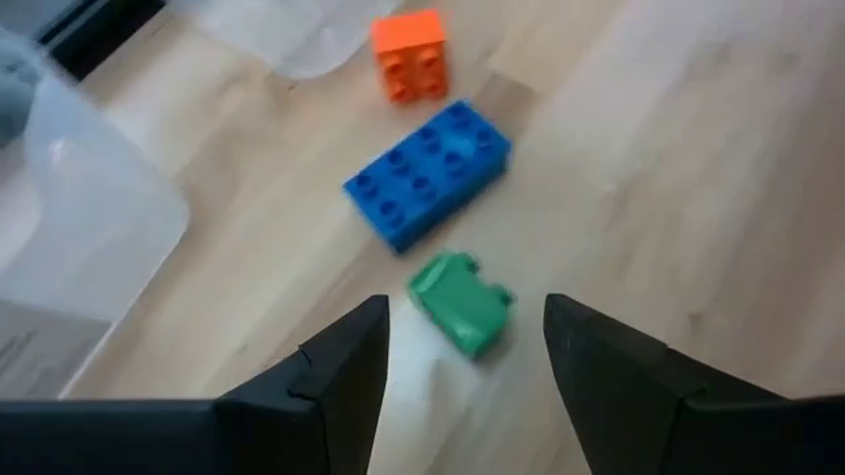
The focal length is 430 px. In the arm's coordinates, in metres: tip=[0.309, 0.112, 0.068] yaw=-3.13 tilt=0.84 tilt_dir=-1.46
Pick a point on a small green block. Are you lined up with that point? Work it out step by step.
Small green block: at (460, 306)
Spot straight below the gripper: (468, 346)
Gap right in the picture ≈ -0.002 m
Gap up in the picture ≈ 0.013 m
Picture right, in the arm's axes = (cos(yaw), sin(yaw)) = (cos(-3.13), sin(-3.13)) = (-1.000, -0.012)
Picture up, in the arm's axes = (-sin(yaw), cos(yaw)) = (0.012, -1.000)
Move = gap right × picture right + gap up × picture up = -0.002 × (-1.000, -0.012) + 0.013 × (0.012, -1.000) = (0.002, -0.013) m
Goal = tip + move = (0.309, 0.112) + (0.002, -0.013) = (0.311, 0.099) m
Length of the move = √(0.002² + (-0.013)²) = 0.013 m
Lined up (within 0.02 m)? 0.013 < 0.02, so yes
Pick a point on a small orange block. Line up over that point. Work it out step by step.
Small orange block: at (411, 53)
Spot straight below the gripper: (468, 346)
Gap right in the picture ≈ -0.019 m
Gap up in the picture ≈ 0.125 m
Picture right, in the arm's axes = (cos(yaw), sin(yaw)) = (cos(-3.13), sin(-3.13)) = (-1.000, -0.012)
Picture up, in the arm's axes = (-sin(yaw), cos(yaw)) = (0.012, -1.000)
Move = gap right × picture right + gap up × picture up = -0.019 × (-1.000, -0.012) + 0.125 × (0.012, -1.000) = (0.021, -0.125) m
Goal = tip + move = (0.309, 0.112) + (0.021, -0.125) = (0.330, -0.013) m
Length of the move = √(0.021² + (-0.125)²) = 0.127 m
Lined up before moving (within 0.02 m)? 0.127 ≥ 0.02, so no
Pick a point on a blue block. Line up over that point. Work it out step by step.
Blue block: at (429, 172)
Spot straight below the gripper: (468, 346)
Gap right in the picture ≈ -0.012 m
Gap up in the picture ≈ 0.072 m
Picture right, in the arm's axes = (cos(yaw), sin(yaw)) = (cos(-3.13), sin(-3.13)) = (-1.000, -0.012)
Picture up, in the arm's axes = (-sin(yaw), cos(yaw)) = (0.012, -1.000)
Move = gap right × picture right + gap up × picture up = -0.012 × (-1.000, -0.012) + 0.072 × (0.012, -1.000) = (0.013, -0.072) m
Goal = tip + move = (0.309, 0.112) + (0.013, -0.072) = (0.322, 0.040) m
Length of the move = √(0.013² + (-0.072)²) = 0.073 m
Lined up before moving (within 0.02 m)? 0.073 ≥ 0.02, so no
